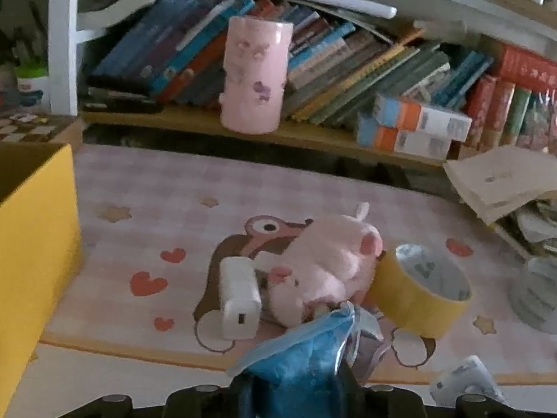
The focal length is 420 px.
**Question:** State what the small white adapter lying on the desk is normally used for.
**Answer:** It is used to charge electronic devices from a wall outlet.

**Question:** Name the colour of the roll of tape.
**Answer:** The roll of tape is yellow.

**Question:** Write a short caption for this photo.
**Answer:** Plush pig on a cluttered desk

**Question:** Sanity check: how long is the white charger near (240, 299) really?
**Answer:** 2.6 inches

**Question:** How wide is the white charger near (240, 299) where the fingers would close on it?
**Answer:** 1.2 inches

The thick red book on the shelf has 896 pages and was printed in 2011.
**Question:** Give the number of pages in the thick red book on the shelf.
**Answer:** The thick red book has 896 pages.

